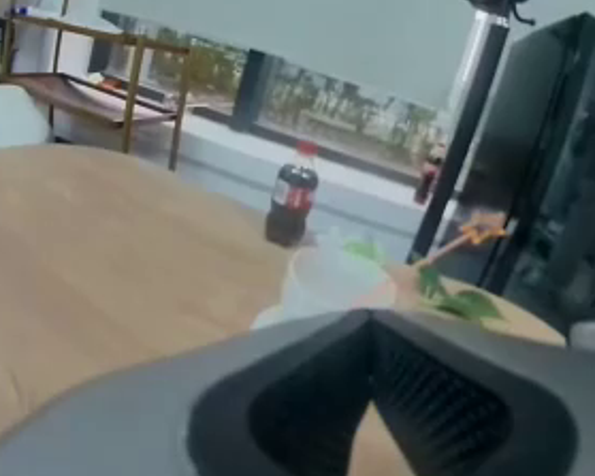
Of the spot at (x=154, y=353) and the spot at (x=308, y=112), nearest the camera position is the spot at (x=154, y=353).
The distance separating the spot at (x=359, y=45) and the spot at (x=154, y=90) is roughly 38.0 in.
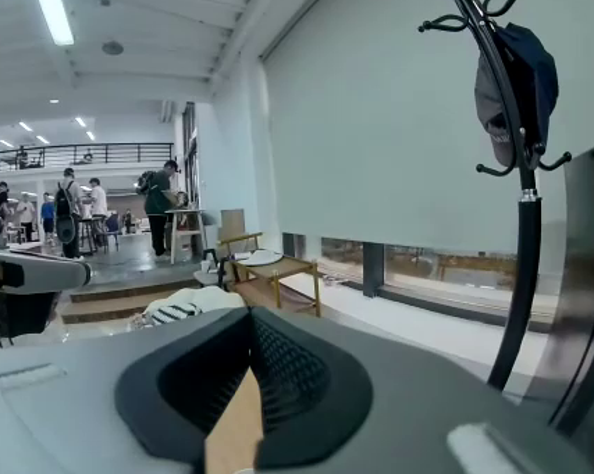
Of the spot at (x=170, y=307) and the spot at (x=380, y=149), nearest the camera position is the spot at (x=380, y=149).
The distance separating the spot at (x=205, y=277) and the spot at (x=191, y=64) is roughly 97.2 in.
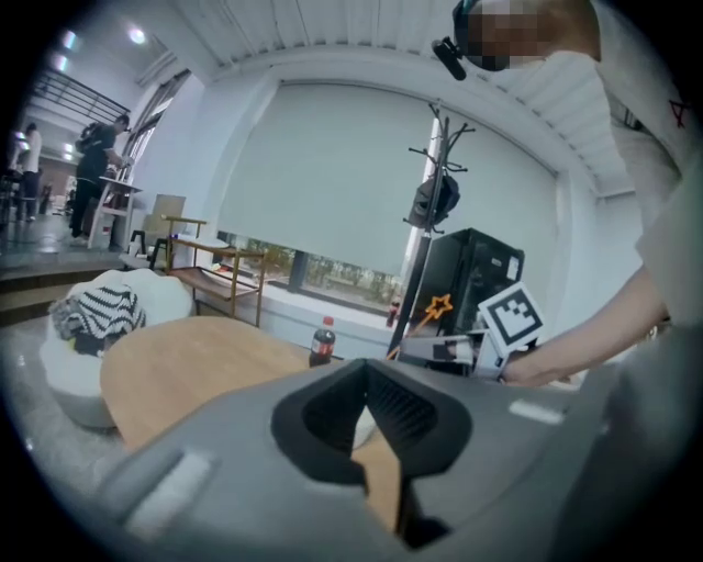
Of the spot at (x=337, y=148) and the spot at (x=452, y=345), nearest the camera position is the spot at (x=452, y=345).
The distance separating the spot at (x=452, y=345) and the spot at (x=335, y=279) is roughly 47.5 in.
